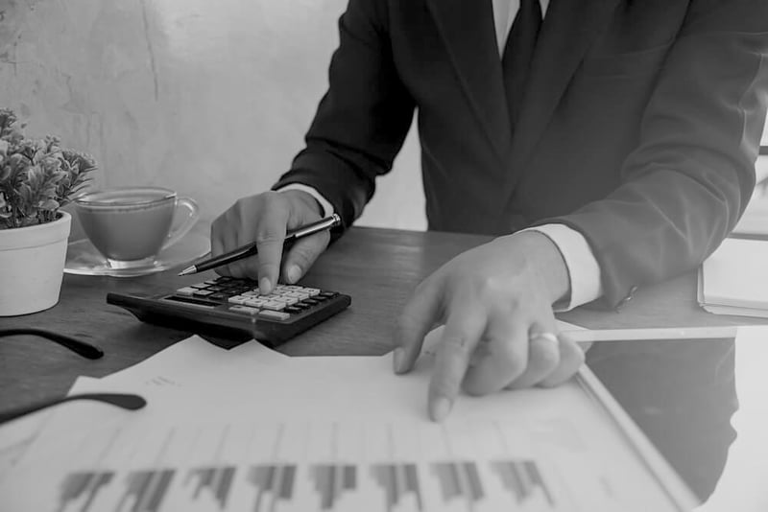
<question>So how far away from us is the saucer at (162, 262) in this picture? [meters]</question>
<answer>0.962 m.</answer>
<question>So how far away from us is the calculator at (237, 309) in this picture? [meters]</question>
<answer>0.769 m.</answer>
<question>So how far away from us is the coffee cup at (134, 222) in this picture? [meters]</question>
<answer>0.916 m.</answer>
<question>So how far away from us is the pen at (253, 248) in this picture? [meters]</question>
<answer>0.873 m.</answer>
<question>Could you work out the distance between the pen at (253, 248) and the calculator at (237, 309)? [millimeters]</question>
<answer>113 mm.</answer>
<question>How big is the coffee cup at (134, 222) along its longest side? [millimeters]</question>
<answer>103 mm.</answer>
